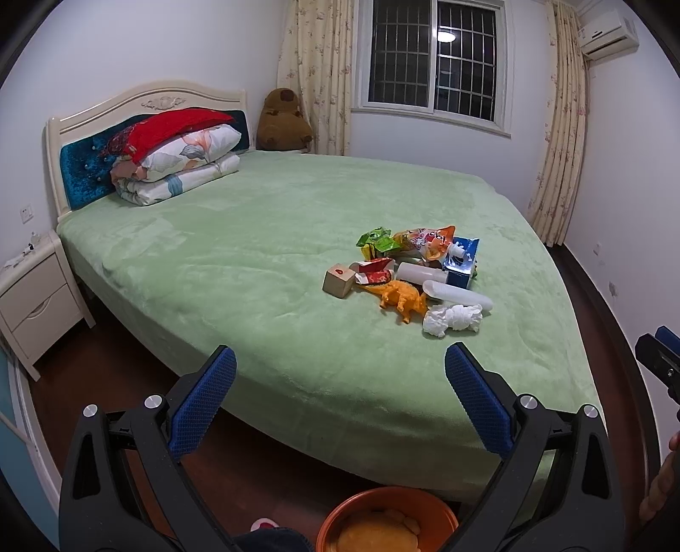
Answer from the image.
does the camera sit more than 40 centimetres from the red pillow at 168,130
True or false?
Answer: true
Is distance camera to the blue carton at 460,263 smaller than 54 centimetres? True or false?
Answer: true
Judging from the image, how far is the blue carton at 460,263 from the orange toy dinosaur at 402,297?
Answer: 12.3 centimetres
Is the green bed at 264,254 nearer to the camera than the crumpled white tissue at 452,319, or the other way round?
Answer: the crumpled white tissue
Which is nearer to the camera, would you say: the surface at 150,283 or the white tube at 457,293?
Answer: the white tube at 457,293
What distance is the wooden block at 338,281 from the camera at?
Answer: 38.6 centimetres
